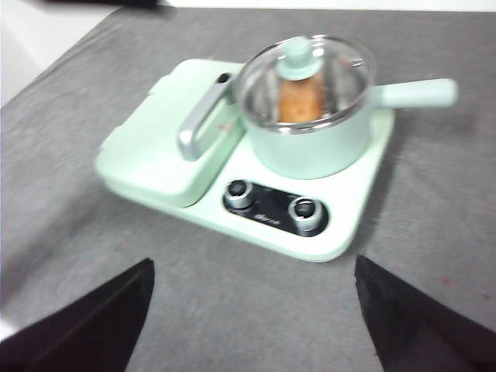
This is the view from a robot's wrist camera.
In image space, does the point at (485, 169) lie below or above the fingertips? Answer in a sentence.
The point at (485, 169) appears above the fingertips in the camera image.
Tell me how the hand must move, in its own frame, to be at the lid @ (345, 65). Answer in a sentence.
Measured from the fingertips in the gripper frame, the lid @ (345, 65) lies 10.4 cm to the right, 5.4 cm up and 32.1 cm forward.
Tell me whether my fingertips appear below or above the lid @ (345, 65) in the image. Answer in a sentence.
The fingertips appear below the lid @ (345, 65) in the image.
